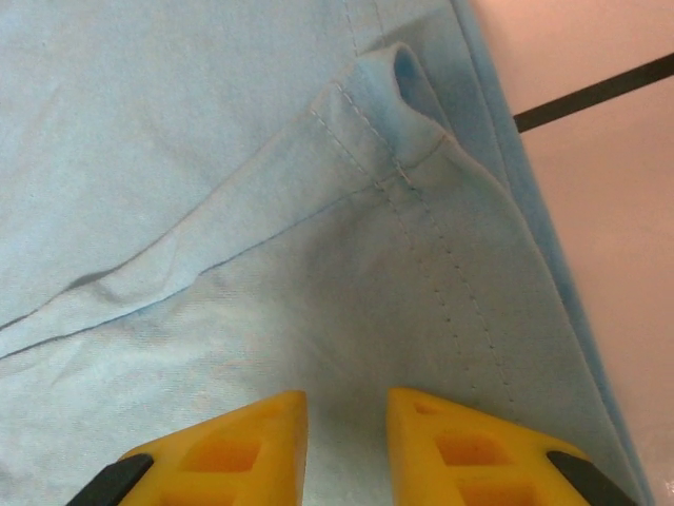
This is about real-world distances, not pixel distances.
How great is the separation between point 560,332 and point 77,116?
152 mm

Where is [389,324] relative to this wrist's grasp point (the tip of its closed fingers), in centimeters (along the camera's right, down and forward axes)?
(1.0, -1.9, 0.1)

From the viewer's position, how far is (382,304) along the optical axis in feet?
0.31

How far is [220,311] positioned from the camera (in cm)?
11.0

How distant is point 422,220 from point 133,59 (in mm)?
102

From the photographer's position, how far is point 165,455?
64 millimetres

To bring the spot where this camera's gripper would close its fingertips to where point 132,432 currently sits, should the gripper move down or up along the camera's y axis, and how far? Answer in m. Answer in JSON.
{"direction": "down", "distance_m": 0.020}

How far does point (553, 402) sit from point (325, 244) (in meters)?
0.06

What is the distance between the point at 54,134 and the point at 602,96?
0.16 metres

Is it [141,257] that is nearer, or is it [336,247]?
[336,247]

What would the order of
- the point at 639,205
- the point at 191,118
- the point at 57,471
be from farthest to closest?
the point at 57,471 > the point at 191,118 > the point at 639,205

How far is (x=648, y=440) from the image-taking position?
78 mm

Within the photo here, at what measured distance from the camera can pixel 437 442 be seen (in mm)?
68

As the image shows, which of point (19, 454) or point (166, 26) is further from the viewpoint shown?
point (19, 454)

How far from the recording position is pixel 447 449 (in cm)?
7.0

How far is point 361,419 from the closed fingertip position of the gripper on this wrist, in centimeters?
0.7

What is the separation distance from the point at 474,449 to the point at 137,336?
0.10 meters

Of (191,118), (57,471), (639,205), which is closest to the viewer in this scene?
(639,205)

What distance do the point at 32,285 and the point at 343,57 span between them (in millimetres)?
132

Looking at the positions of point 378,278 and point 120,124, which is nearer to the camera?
point 378,278

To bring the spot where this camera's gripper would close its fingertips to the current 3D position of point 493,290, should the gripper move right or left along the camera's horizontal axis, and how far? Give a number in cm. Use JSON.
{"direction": "right", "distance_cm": 3.1}

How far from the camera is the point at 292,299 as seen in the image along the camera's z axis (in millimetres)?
102

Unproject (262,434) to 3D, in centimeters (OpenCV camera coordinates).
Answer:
(-1.2, 3.0, 7.0)

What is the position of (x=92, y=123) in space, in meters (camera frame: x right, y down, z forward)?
(-0.079, -0.043, 0.132)

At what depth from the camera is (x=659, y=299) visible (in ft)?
0.25

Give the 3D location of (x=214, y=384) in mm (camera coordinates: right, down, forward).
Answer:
(-34, 35, 114)

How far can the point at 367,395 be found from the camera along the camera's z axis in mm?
96
